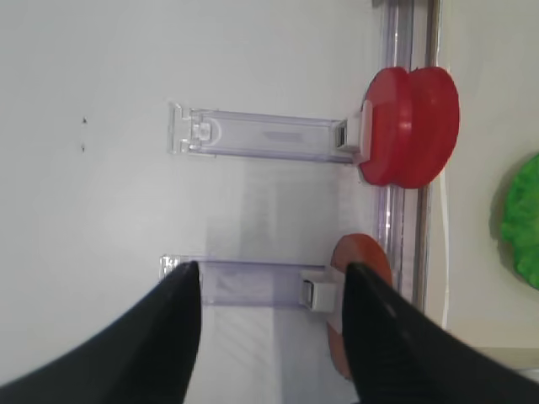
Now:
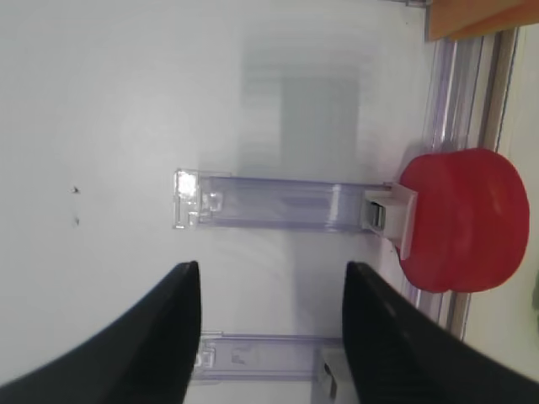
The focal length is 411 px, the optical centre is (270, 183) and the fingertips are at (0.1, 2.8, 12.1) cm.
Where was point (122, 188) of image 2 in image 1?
[123, 119]
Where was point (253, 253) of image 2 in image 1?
[238, 180]
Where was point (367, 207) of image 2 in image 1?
[334, 136]
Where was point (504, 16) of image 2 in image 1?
out of view
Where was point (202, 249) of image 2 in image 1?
[193, 175]
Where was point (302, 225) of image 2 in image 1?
[281, 155]
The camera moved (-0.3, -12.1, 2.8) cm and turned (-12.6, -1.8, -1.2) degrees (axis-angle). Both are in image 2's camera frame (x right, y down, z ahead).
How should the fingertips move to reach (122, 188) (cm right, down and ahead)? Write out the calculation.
Same point in image 1: (123, 119)
Lens distortion: small
Without the rotation = (123, 119) rotated by (12.6, 1.8, 1.2) degrees = (131, 20)
Parallax in y = 20 − 188 = -168 px
Pixels from centre = 20 − 183 = -163 px
Depth = (focal length × move down − pixels from centre × move ahead) / parallax = (411 × (-12.1) − (-163) × 2.8) / (-168) = (-4973.1 − (-456.4)) / (-168) = -4516.7 / (-168) = 26.9 cm
Right of the camera = (x − centre x) × depth / focal length = (122 − 270) × 26.9 / 411 = -9.7 cm
Down from the camera = (y − centre y) × depth / focal length = (188 − 183) × 26.9 / 411 = 0.3 cm
Offset = (right, down, depth) − fingertips = (-9.7, 0.3, 26.9) − (0.1, 2.8, 12.1) = (-9.8, -2.5, 14.8) cm
Would closing now pinch that exact spot? no
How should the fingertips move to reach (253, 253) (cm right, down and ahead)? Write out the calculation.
Same point in image 1: (238, 180)
Lens distortion: small
Without the rotation = (238, 180) rotated by (12.6, 1.8, 1.2) degrees = (251, 88)
Parallax in y = 88 − 253 = -165 px
Pixels from centre = 88 − 183 = -95 px
Depth = (focal length × move down − pixels from centre × move ahead) / parallax = (411 × (-12.1) − (-95) × 2.8) / (-165) = (-4973.1 − (-266)) / (-165) = -4707.1 / (-165) = 28.5 cm
Right of the camera = (x − centre x) × depth / focal length = (253 − 270) × 28.5 / 411 = -1.2 cm
Down from the camera = (y − centre y) × depth / focal length = (253 − 183) × 28.5 / 411 = 4.9 cm
Offset = (right, down, depth) − fingertips = (-1.2, 4.9, 28.5) − (0.1, 2.8, 12.1) = (-1.3, 2.1, 16.4) cm
Would closing now pinch that exact spot? no
